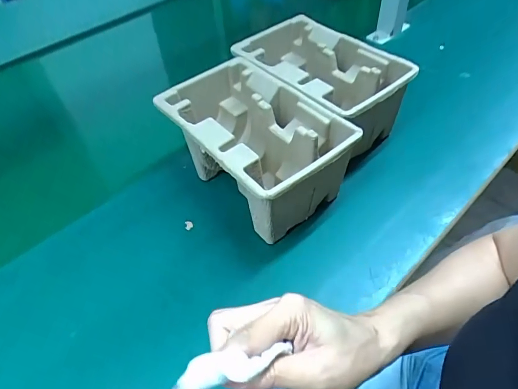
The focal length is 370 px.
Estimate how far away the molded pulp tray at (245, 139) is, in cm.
47.4
